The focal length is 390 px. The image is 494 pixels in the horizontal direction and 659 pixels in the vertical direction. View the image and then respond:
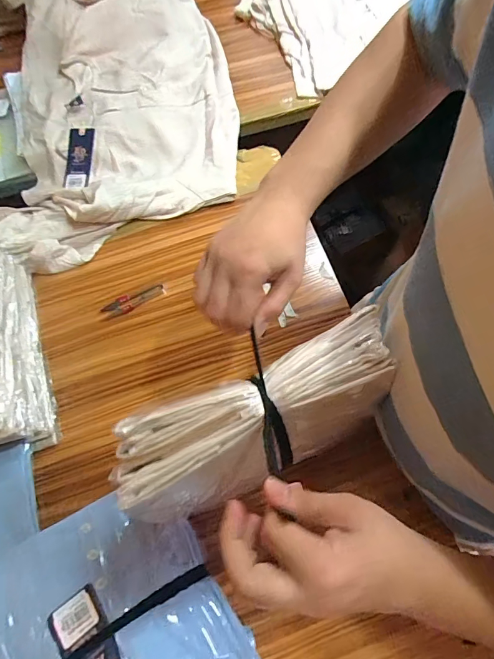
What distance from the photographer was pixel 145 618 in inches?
15.31

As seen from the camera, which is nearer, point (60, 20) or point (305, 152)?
point (305, 152)

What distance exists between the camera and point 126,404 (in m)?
0.57

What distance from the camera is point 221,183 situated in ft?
2.18

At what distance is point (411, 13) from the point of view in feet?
1.08

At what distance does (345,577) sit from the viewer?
0.818 ft

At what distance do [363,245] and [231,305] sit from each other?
1.30 meters

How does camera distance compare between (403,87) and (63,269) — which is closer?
(403,87)

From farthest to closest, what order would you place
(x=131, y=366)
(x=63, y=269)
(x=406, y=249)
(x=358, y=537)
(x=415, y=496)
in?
1. (x=406, y=249)
2. (x=63, y=269)
3. (x=131, y=366)
4. (x=415, y=496)
5. (x=358, y=537)

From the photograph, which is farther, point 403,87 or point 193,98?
point 193,98

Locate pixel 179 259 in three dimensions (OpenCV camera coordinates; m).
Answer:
(-0.106, -0.114, 0.643)

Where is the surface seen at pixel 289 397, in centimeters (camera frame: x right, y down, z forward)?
(3.8, 5.8, 34.0)

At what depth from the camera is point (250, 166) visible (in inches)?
27.51

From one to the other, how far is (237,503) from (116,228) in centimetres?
51.0

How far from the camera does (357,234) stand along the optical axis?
4.906 feet

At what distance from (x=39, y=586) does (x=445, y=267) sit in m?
0.47

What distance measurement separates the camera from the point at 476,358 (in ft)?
0.84

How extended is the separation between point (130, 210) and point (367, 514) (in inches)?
22.00

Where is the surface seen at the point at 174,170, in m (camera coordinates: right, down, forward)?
(-0.120, -0.271, 0.679)

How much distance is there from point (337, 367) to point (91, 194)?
1.696 feet

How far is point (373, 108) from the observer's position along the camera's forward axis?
350 mm

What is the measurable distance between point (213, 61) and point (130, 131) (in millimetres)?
221

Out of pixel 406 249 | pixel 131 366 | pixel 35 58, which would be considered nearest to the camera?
pixel 131 366
